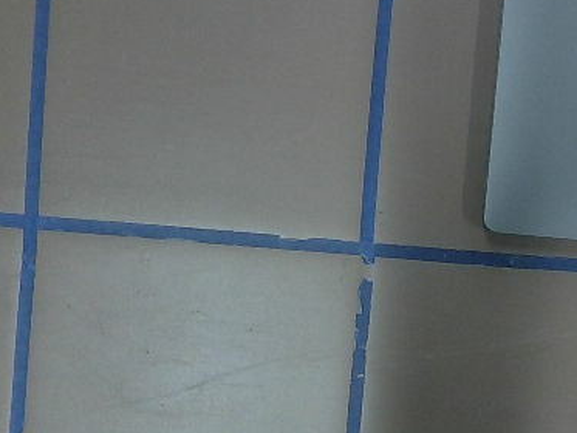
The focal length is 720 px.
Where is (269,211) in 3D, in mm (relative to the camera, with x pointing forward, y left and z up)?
(520, 13, 4)

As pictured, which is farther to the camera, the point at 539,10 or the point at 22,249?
the point at 22,249

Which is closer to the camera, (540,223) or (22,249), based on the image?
(540,223)

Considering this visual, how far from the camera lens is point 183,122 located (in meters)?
0.526

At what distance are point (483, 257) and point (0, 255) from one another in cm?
34.6

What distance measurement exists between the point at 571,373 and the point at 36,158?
41.4cm

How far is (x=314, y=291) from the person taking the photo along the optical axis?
0.517m

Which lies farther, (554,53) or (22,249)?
(22,249)

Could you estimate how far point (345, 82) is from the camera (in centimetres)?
51.3

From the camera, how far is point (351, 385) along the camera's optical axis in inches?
20.25

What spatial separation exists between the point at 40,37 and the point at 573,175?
15.32 inches

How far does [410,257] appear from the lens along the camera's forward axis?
509 mm

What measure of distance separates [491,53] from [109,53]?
0.271m

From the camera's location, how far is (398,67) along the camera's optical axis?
0.509 m

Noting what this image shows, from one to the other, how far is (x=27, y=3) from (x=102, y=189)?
5.55 inches

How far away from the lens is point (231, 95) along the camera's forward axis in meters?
0.522

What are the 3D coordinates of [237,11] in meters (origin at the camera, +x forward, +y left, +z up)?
(0.521, 0.035, 0.145)

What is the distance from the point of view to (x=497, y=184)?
1.621 ft

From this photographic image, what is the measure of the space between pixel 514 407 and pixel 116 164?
0.335 meters

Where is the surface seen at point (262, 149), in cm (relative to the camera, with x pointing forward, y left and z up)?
(52.0, 1.8, 4.8)

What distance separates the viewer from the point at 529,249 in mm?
499
